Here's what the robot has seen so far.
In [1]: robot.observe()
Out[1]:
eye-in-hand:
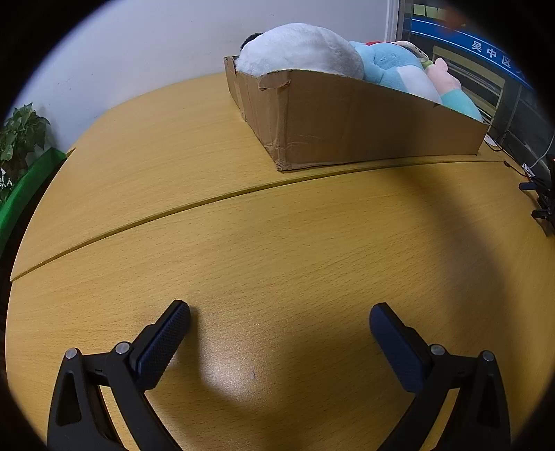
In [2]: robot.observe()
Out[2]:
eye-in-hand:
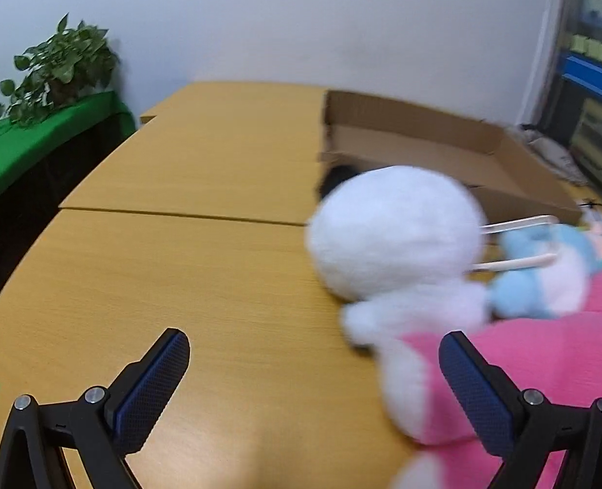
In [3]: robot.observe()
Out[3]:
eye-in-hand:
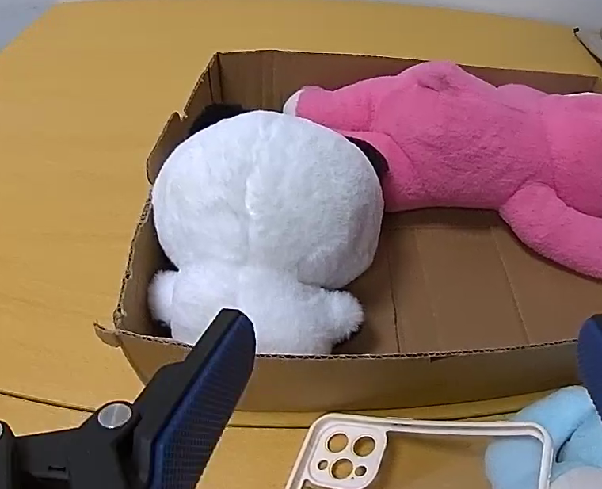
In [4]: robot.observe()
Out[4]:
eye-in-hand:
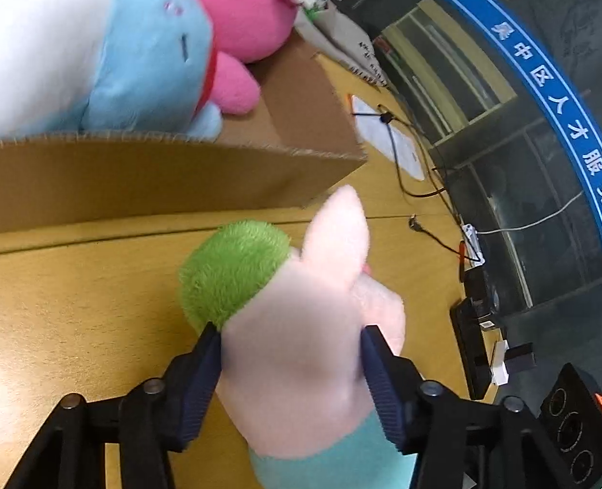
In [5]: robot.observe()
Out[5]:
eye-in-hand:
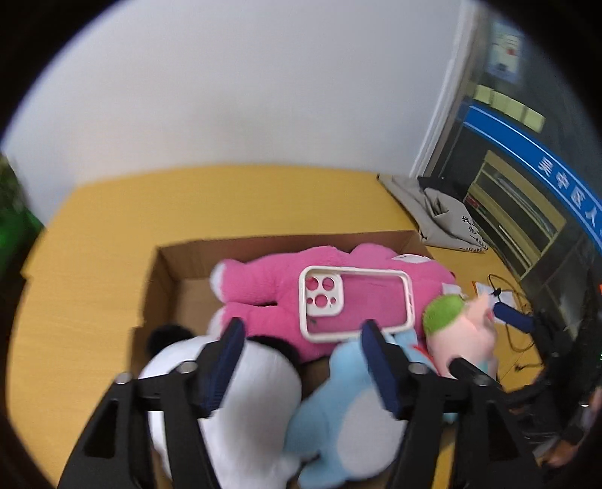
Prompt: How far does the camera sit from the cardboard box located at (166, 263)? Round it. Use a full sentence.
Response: The scene depth at the cardboard box located at (166, 263) is 32 cm.

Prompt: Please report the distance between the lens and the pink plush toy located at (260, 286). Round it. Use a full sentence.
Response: By my estimate, the pink plush toy located at (260, 286) is 29 cm from the camera.

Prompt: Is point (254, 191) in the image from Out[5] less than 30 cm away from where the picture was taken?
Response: Nope.

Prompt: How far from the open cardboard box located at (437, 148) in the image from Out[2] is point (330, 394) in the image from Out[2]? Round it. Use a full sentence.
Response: The Euclidean distance from point (330, 394) in the image from Out[2] to the open cardboard box located at (437, 148) in the image from Out[2] measures 54 cm.

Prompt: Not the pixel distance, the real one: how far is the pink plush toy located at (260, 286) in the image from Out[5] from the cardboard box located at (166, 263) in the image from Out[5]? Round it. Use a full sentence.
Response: Between the pink plush toy located at (260, 286) in the image from Out[5] and the cardboard box located at (166, 263) in the image from Out[5], the distance is 17 cm.

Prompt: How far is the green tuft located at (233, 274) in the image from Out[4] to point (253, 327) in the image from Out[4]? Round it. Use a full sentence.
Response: distance from the green tuft located at (233, 274) in the image from Out[4] to point (253, 327) in the image from Out[4] is roughly 2 cm

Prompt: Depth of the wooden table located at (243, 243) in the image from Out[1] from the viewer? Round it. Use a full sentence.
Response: The camera sees the wooden table located at (243, 243) in the image from Out[1] at a depth of 15 cm.

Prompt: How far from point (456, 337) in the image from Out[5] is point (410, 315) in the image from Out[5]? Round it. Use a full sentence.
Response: Measured in 3D, the distance from point (410, 315) in the image from Out[5] to point (456, 337) in the image from Out[5] is 6 cm.

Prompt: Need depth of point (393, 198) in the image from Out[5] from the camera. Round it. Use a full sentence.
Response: The estimated depth of point (393, 198) in the image from Out[5] from the camera is 68 cm.

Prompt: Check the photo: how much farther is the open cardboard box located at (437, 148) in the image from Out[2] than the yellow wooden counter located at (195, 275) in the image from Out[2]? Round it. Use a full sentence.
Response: Along the optical axis, the open cardboard box located at (437, 148) in the image from Out[2] lies beyond the yellow wooden counter located at (195, 275) in the image from Out[2] by 28 cm.

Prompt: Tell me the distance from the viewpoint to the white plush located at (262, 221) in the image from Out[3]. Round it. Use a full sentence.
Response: The white plush located at (262, 221) in the image from Out[3] has a depth from the camera of 28 cm.

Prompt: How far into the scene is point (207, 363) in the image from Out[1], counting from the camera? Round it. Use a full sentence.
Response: The range from the camera to point (207, 363) in the image from Out[1] is 10 cm.

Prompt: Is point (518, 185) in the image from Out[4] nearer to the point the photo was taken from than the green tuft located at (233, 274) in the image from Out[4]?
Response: Nope.

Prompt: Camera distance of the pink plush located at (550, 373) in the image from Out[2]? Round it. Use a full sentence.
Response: From the lens, the pink plush located at (550, 373) in the image from Out[2] is about 13 cm away.

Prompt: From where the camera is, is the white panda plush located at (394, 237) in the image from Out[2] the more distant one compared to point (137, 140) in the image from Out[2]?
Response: Nope.

